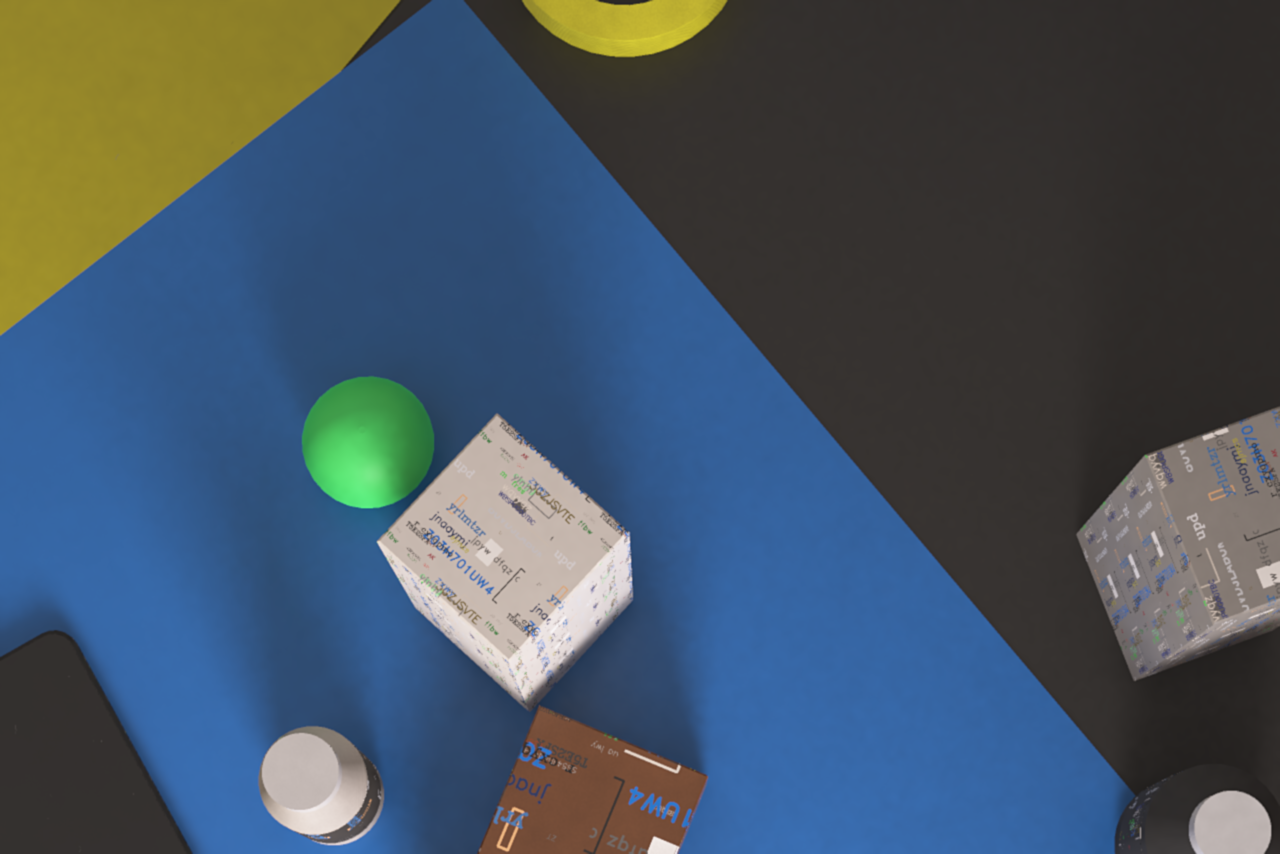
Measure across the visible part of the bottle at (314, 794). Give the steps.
Actual span ≈ 4.1 cm
Endpoints: (289, 827), (353, 746)
Apparent span = sqrt((353 - 289)^2 + (827 - 746)^2) = 103 px
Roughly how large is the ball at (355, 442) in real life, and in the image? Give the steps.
Actual span ≈ 5.6 cm
Endpoints: (302, 442), (433, 442)
Apparent span = 433 - 302 = 131 px
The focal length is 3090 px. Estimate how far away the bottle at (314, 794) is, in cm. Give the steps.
Distance from the camera = focal length * actual span / apparent span = 3090 * 4.1 / 103 = 123.0 cm
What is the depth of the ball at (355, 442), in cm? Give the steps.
Distance from the camera = focal length * actual span / apparent span = 3090 * 5.6 / 131 = 132.1 cm
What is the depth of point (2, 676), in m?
1.335
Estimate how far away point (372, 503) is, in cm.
132.3
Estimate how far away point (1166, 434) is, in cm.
136.1
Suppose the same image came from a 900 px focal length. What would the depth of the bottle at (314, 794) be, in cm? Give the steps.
Distance from the camera = focal length * actual span / apparent span = 900 * 4.1 / 103 = 35.8 cm
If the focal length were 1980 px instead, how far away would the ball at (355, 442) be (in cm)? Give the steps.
Distance from the camera = focal length * actual span / apparent span = 1980 * 5.6 / 131 = 84.6 cm
